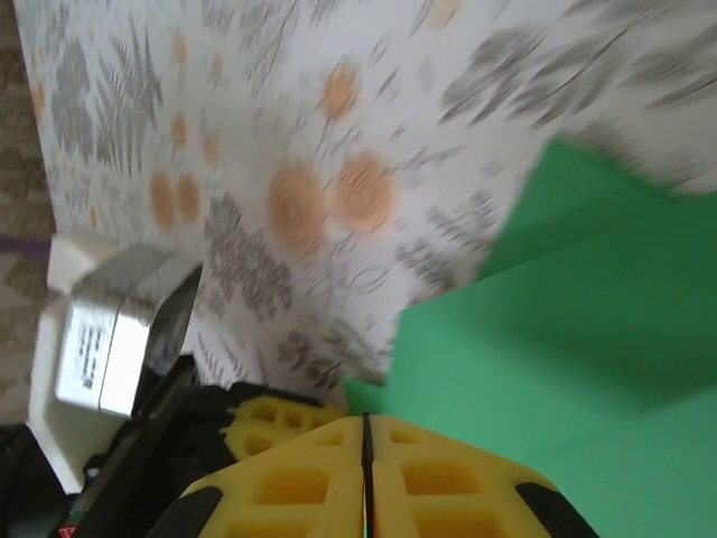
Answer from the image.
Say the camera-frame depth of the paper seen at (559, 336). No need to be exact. Approximately 113 millimeters.
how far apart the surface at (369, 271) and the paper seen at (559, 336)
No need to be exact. It's about 72 millimeters.
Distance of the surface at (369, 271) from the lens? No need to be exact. It's about 163 millimeters away.
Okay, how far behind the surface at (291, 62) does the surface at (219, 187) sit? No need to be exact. The gap is 59 millimeters.
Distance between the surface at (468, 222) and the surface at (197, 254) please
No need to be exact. That's roughly 189 millimeters.
